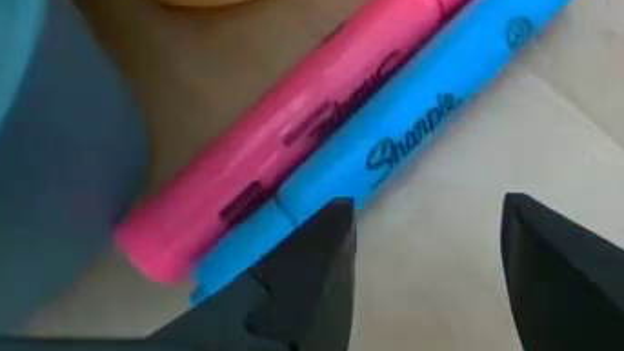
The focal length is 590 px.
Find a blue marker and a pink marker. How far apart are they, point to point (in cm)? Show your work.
Blue marker: pixel (408, 124), depth ~ 13.9 cm
Pink marker: pixel (326, 86), depth ~ 14.5 cm
Difference in the image plane ~ 2.2 cm
Depth difference = 14.5 - 13.9 = 0.6 cm
Distance = sqrt(difference in the image plane**2 + depth difference**2) = sqrt(2.2**2 + 0.6**2) = 2.3 cm
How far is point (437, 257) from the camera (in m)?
0.15
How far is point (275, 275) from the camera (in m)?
0.07
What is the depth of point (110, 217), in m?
0.14
